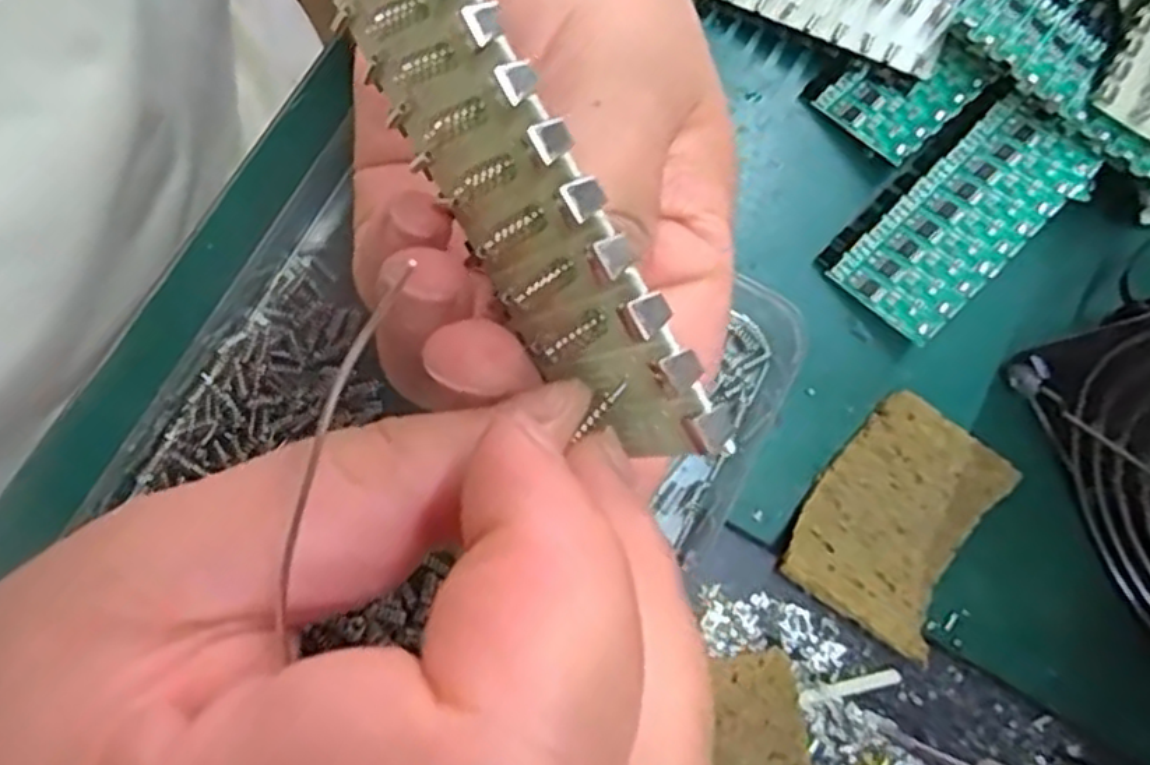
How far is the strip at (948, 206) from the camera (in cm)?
24.5
